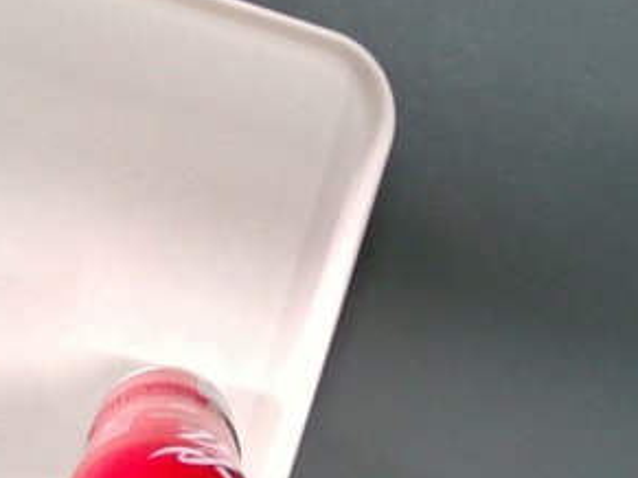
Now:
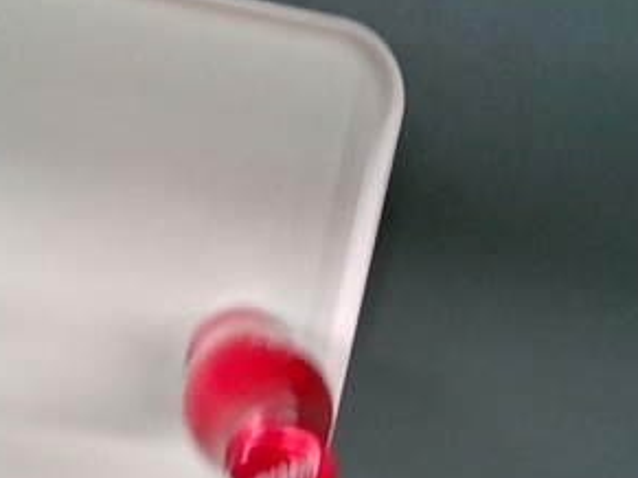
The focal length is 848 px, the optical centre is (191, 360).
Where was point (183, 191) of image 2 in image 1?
[141, 204]
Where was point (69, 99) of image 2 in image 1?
[21, 88]
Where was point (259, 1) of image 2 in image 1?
[244, 1]
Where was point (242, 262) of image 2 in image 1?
[200, 288]
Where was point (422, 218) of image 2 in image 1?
[400, 257]
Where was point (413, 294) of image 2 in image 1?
[384, 339]
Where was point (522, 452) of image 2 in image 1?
out of view
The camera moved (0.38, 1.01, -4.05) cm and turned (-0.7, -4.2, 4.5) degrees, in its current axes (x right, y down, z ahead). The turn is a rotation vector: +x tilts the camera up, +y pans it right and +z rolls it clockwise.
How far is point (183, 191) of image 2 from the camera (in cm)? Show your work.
In image 1: (141, 204)
Lens distortion: small
With the camera's turn undone = (141, 204) rotated by (0.7, 4.2, -4.5) degrees = (191, 196)
Disparity in x = 191 - 183 = 8 px, too small to triangulate
Depth by eye ≈ 37.4 cm
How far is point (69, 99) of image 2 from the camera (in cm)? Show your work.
In image 1: (21, 88)
Lens distortion: small
With the camera's turn undone = (21, 88) rotated by (0.7, 4.2, -4.5) degrees = (63, 92)
Disparity in y = 92 - 99 = -7 px, too small to triangulate
Depth by eye ≈ 36.5 cm
